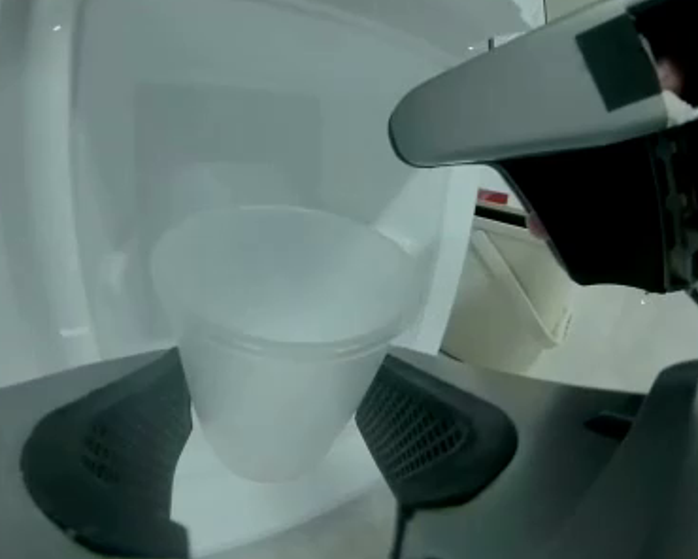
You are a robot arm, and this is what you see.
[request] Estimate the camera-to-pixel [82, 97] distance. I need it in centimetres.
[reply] Estimated at 6.3 centimeters.
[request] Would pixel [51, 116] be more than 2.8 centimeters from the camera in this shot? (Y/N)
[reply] Y.
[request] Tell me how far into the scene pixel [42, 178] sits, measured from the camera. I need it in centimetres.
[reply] About 6.2 centimeters.
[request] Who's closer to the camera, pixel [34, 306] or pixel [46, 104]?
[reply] Going with pixel [46, 104].
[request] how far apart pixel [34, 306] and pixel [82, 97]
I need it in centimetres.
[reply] Close to 9.1 centimeters.
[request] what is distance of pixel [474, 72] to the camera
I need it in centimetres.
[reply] It's roughly 5.6 centimeters from the lens.
